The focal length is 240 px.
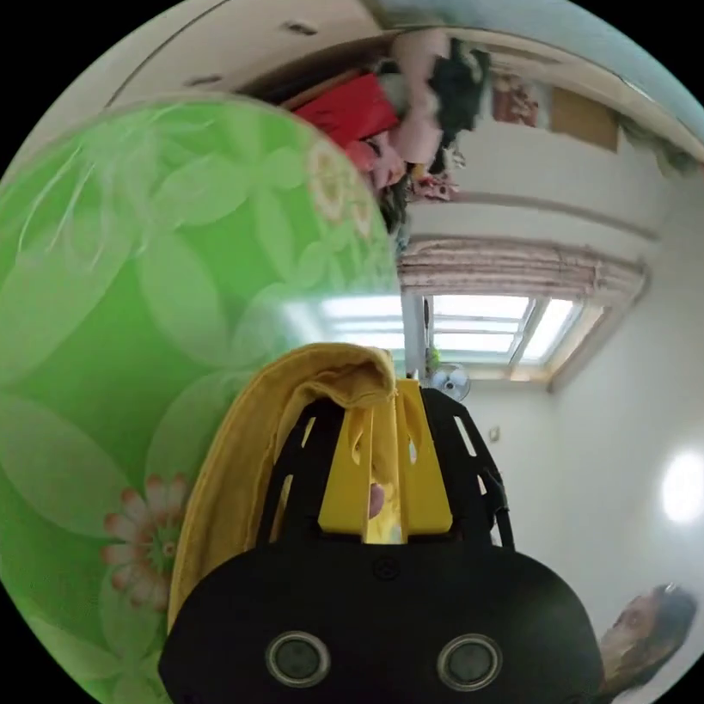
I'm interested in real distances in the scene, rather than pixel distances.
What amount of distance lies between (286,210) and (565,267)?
2.253 meters

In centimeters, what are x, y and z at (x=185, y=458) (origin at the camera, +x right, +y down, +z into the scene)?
(-7.6, 4.4, 8.7)

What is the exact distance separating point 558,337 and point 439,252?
236.9 centimetres

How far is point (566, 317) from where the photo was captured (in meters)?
2.284

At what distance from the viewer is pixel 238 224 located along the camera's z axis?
118mm

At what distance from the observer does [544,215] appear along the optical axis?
130.2 cm

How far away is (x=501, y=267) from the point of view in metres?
1.629

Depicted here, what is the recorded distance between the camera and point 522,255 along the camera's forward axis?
1.509 metres

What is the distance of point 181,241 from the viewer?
0.086 meters

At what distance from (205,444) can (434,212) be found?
1.957 meters

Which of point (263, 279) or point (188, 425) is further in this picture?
point (263, 279)

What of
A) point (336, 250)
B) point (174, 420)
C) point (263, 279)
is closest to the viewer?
point (174, 420)

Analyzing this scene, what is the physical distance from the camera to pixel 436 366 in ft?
10.222

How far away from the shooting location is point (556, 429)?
2.656 meters

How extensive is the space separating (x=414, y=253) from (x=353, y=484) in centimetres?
194.8

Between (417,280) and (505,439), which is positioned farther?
(505,439)

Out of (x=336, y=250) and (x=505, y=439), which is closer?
(x=336, y=250)

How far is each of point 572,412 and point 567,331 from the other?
113.4 centimetres

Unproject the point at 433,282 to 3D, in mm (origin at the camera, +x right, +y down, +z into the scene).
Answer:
(660, -588, 1893)

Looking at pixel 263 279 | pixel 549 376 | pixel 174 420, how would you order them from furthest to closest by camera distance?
1. pixel 549 376
2. pixel 263 279
3. pixel 174 420

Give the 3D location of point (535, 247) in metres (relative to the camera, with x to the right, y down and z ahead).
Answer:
(1.426, -0.888, 1.491)

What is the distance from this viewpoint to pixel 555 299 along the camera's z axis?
67.75 inches

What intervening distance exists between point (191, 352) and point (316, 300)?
0.133 meters
